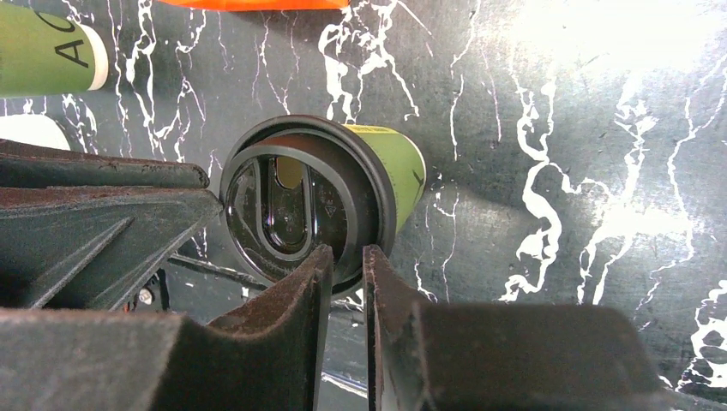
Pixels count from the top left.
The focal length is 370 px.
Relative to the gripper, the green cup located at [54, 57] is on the left.
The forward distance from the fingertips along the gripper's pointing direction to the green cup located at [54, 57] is 22.4 centimeters.
